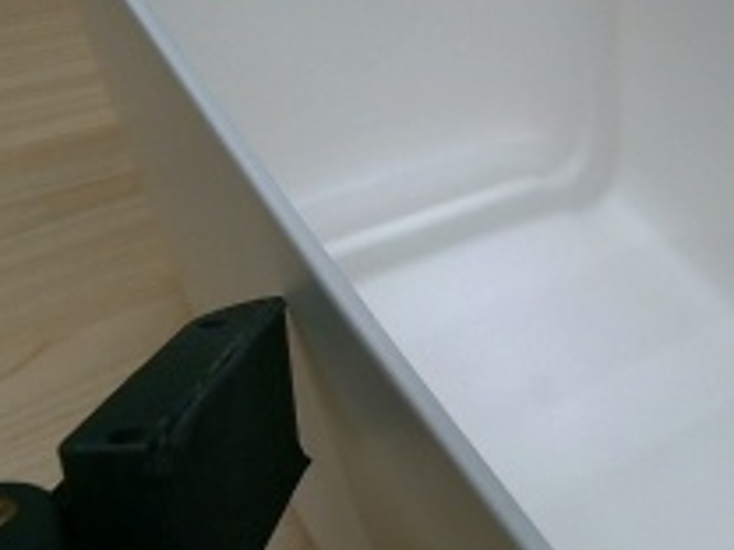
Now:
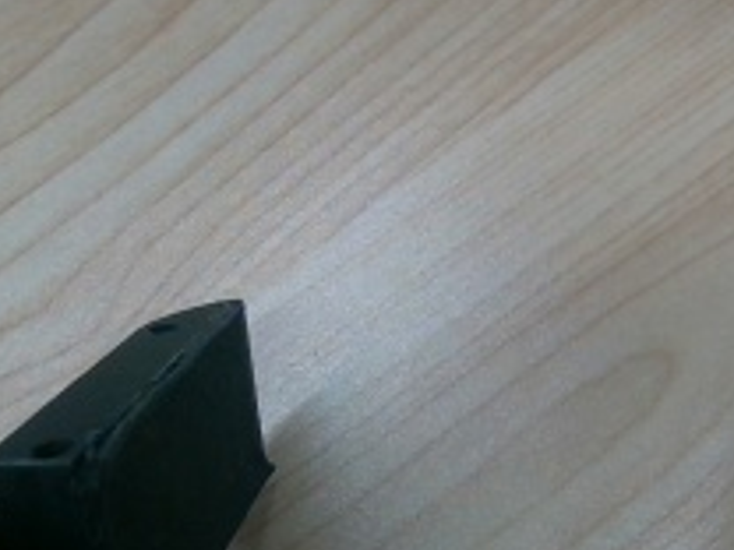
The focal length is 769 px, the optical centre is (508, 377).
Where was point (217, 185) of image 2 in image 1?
out of view
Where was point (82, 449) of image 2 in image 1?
on the gripper
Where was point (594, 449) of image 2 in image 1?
out of view
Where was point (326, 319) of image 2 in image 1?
out of view
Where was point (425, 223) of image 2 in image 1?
out of view
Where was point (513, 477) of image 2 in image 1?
out of view
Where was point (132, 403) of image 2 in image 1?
on the gripper
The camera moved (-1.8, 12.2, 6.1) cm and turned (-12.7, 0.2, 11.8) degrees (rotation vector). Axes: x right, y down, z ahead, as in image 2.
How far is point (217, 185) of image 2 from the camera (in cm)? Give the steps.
Match in image 1: out of view, so can't triangulate
Depth ≈ 12.2 cm
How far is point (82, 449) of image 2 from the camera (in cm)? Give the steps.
Match in image 1: it moves with the camera, so can't triangulate
Depth ≈ 6.2 cm
